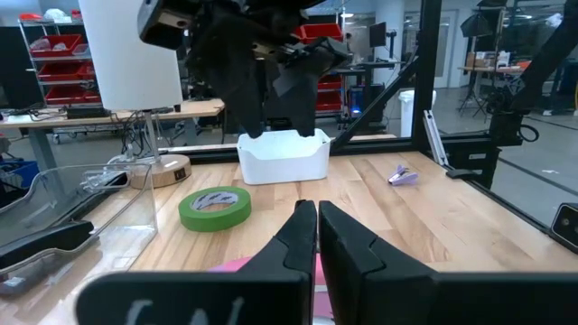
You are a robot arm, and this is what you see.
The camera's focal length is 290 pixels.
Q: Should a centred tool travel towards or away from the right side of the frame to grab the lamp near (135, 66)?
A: Away from.
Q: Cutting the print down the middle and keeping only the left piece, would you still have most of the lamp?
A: Yes.
